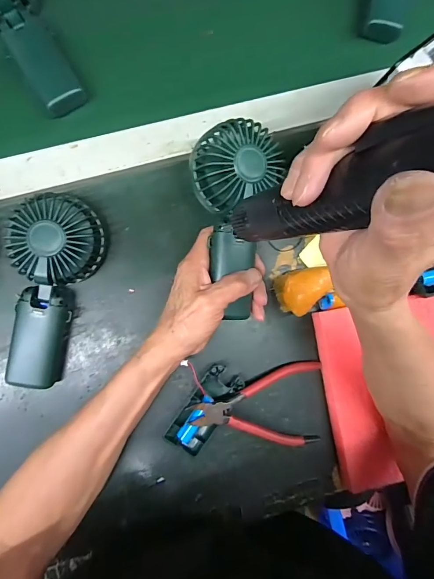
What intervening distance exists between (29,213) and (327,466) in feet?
1.325

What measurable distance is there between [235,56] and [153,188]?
0.531 m

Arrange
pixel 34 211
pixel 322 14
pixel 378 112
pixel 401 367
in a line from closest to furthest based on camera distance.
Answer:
1. pixel 378 112
2. pixel 401 367
3. pixel 34 211
4. pixel 322 14

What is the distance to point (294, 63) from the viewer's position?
2.366 feet

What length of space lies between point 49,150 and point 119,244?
11.4 centimetres

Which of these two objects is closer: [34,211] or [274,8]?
[34,211]

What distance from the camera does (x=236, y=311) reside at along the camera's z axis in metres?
0.340

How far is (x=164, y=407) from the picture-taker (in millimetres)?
375

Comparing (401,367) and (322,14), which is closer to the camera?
(401,367)

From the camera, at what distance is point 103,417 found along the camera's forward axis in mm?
312

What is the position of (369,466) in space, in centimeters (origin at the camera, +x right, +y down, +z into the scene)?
(15.9, 18.5, 36.6)

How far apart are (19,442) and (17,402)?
0.039 metres

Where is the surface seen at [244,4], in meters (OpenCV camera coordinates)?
(0.054, -0.556, 0.685)

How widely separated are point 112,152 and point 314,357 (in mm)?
307

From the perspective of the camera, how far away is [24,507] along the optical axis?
11.64 inches

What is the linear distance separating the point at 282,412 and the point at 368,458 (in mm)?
97

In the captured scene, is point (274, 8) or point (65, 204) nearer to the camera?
point (65, 204)

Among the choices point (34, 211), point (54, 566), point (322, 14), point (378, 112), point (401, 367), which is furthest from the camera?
point (322, 14)

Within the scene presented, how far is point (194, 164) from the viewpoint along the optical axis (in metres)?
0.320

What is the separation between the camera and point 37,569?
295 millimetres

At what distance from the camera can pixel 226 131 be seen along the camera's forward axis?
309 mm

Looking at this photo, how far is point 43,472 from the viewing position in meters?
0.303

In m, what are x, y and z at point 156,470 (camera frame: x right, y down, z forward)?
(-0.064, 0.190, 0.368)
